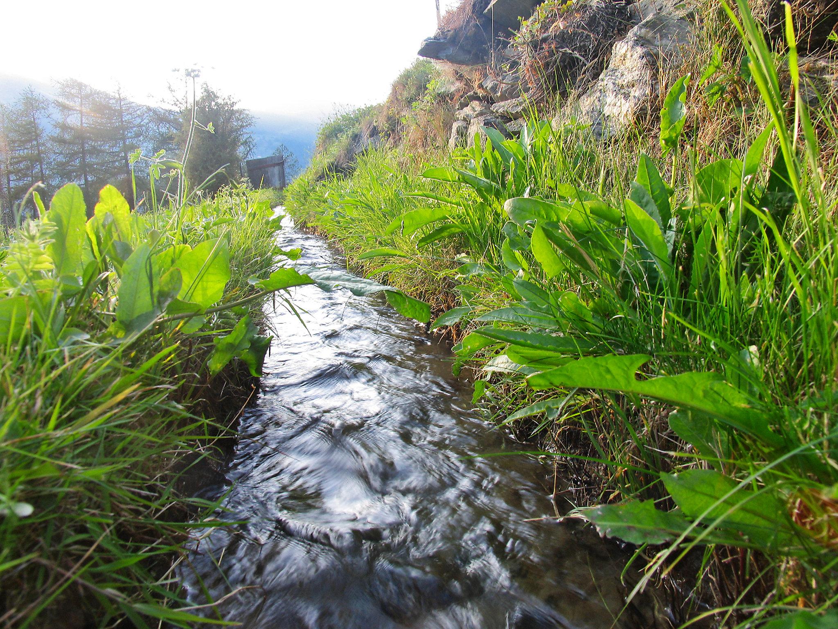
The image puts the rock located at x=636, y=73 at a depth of 3.31 m.
